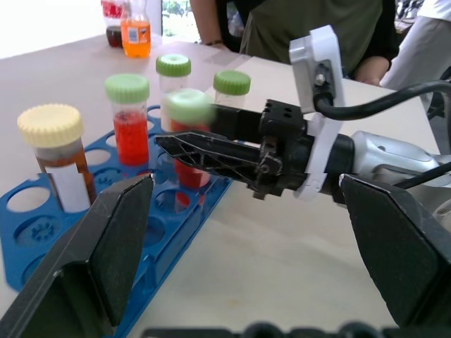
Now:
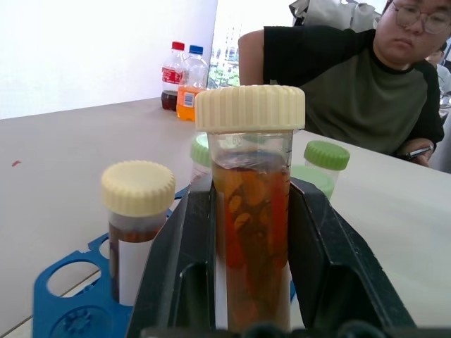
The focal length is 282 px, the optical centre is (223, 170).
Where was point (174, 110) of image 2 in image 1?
[122, 48]
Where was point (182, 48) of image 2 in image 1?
out of view
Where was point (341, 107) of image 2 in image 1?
[296, 28]
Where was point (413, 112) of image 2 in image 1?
[366, 28]
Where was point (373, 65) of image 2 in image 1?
out of view
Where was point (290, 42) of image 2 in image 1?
out of view
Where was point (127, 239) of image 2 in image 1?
[51, 166]
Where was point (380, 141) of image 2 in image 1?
hidden
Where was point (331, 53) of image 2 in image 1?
out of view
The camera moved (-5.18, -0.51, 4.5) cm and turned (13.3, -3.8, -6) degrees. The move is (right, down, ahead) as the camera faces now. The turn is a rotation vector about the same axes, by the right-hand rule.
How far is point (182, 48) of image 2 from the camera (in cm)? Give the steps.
In image 1: out of view, so can't triangulate
Depth by eye ≈ 67.2 cm
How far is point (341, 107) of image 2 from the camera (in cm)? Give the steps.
In image 1: (296, 28)
Lens distortion: small
Corrected for the turn = (296, 28) rotated by (-13.3, 3.8, 6) degrees = (320, 109)
Disparity in x = 320 - 341 = -21 px
Pixels from centre = 320 - 223 = 97 px
Depth = (focal length × move right - pixels from centre × move ahead) / disparity = (282 × (-5.18) - 97 × 4.5) / (-21) = (-1460.76 - 436.5) / (-21) = -1897.26 / (-21) = 90.3 cm
